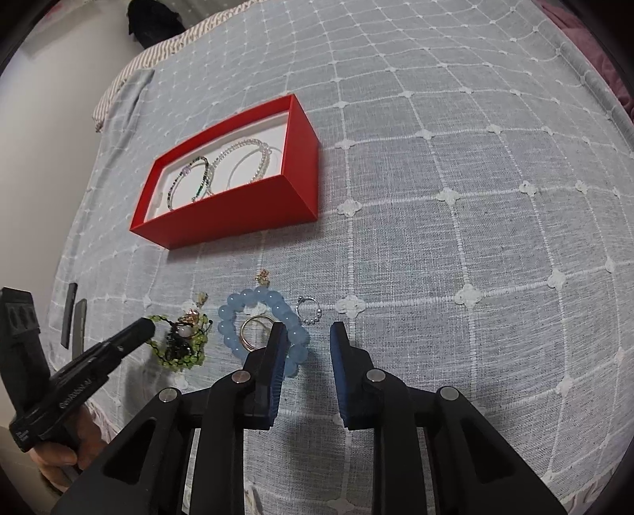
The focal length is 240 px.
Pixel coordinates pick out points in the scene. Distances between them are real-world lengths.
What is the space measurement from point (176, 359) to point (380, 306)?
0.558 feet

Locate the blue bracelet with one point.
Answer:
[261,328]

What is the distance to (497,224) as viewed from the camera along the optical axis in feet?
0.405

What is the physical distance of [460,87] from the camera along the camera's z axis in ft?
0.559

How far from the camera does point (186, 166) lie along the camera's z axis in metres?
0.213

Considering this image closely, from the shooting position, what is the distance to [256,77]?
1.089 ft

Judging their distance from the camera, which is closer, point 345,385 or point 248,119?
point 345,385

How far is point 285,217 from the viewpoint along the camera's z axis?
17.6 cm

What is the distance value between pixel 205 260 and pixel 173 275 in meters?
0.046

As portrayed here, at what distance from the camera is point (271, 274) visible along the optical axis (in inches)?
7.01

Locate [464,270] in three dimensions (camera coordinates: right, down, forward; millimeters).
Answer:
(93, 2, 125)

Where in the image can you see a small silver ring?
[308, 310]

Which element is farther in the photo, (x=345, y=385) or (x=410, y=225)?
(x=410, y=225)

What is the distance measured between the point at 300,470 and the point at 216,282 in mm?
160

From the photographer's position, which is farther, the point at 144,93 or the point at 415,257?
the point at 144,93

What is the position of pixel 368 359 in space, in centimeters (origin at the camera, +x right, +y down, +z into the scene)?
(2.4, 3.7, 9.1)

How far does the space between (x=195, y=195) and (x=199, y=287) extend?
0.266 feet

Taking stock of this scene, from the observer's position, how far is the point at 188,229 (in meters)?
0.195

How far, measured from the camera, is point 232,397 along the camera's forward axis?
66mm
